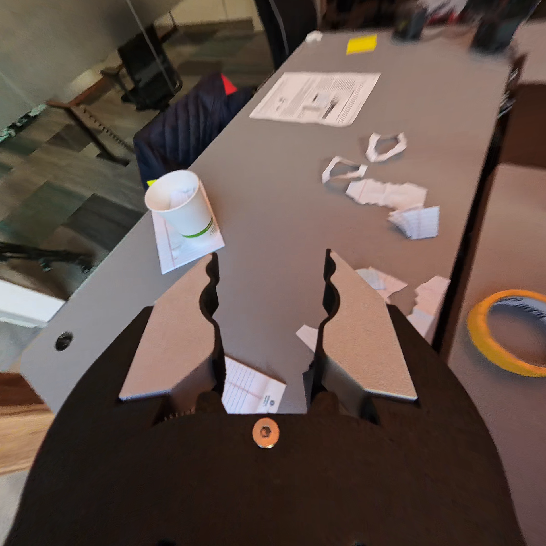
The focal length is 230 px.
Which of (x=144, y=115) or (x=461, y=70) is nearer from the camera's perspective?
(x=461, y=70)

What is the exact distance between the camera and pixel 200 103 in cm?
84.4

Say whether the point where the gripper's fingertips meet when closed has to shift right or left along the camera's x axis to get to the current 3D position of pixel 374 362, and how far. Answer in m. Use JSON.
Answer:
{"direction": "right", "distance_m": 0.031}

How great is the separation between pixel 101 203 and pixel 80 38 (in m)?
1.341

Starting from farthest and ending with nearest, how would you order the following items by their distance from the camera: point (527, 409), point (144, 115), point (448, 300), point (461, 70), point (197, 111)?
point (144, 115) > point (197, 111) > point (461, 70) > point (448, 300) > point (527, 409)

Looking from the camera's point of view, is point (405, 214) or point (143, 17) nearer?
point (405, 214)

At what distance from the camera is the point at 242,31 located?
11.927 feet

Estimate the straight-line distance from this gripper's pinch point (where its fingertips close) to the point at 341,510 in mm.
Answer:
126

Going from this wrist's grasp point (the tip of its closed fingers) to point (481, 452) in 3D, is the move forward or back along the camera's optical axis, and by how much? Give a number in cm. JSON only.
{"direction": "back", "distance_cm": 10.3}

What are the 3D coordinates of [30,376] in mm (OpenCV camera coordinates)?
(-409, 175, 386)

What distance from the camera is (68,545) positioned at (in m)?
0.037

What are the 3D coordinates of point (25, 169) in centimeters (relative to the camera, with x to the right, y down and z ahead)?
(-328.0, -136.8, 303.2)

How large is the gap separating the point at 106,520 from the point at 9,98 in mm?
2052

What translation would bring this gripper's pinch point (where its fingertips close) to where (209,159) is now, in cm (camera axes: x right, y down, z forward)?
(-15.5, -26.6, 41.2)

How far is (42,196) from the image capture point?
263.1 centimetres

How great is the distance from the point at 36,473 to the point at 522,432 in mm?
378

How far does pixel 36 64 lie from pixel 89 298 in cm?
172.6

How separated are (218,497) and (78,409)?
4.3 cm

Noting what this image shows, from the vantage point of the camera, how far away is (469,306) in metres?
0.300

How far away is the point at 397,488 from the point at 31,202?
3886 millimetres

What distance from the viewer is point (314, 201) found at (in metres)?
0.436

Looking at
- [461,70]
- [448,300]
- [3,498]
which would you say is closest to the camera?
[448,300]

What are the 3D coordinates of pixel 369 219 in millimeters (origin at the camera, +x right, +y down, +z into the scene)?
(166, -91, 392)

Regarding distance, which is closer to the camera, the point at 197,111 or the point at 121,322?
the point at 121,322

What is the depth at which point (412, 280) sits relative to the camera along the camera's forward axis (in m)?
0.330

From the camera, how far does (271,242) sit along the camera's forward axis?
0.412 metres

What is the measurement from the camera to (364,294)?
0.096 m
